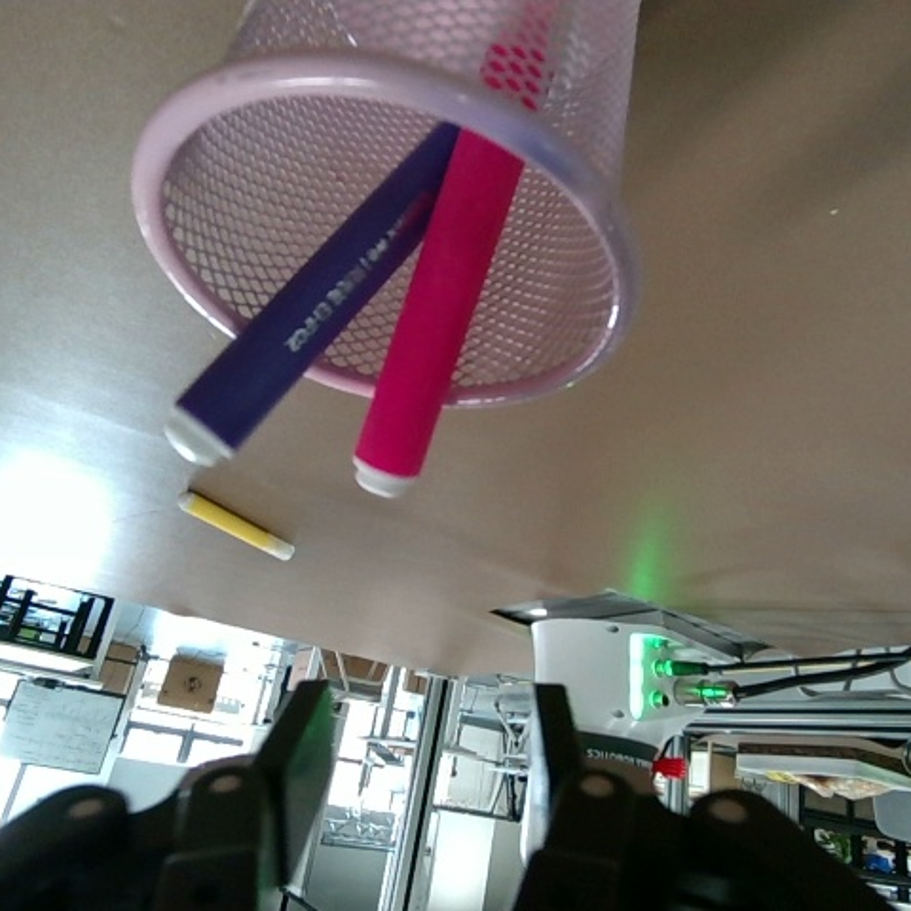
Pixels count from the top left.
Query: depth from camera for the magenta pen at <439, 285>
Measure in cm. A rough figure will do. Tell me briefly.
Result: 14 cm, roughly.
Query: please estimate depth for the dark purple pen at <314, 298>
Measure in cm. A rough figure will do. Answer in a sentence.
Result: That's 13 cm.
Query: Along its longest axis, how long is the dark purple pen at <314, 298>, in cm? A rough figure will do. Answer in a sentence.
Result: That's around 8 cm.
